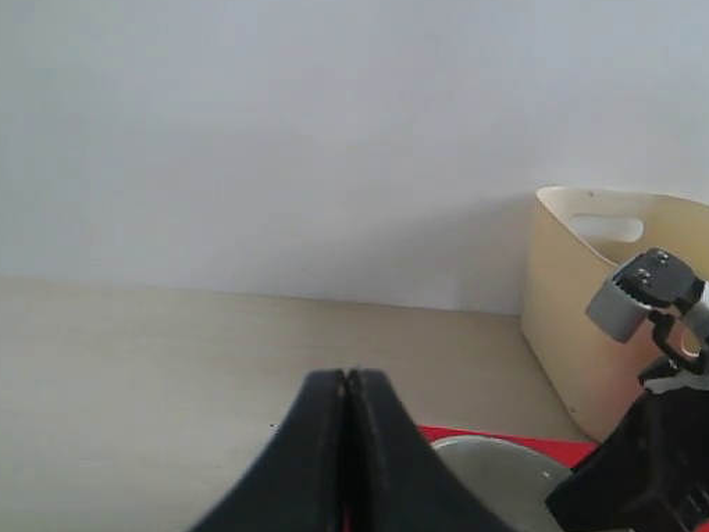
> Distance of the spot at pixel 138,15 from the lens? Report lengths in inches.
23.7 in.
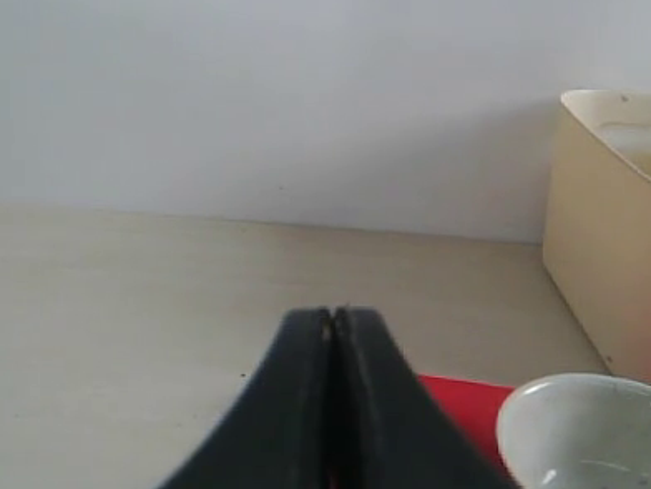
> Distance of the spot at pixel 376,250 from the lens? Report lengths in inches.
27.3 in.
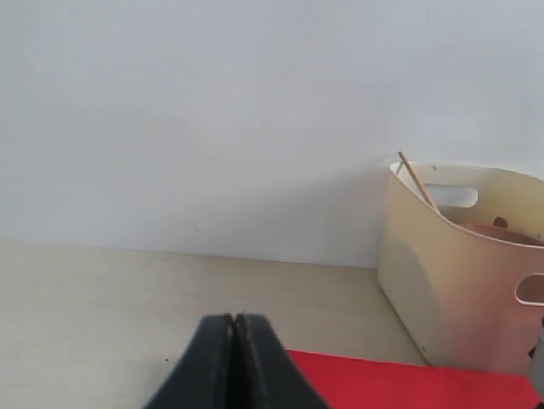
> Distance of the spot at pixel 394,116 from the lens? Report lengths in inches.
25.8 in.
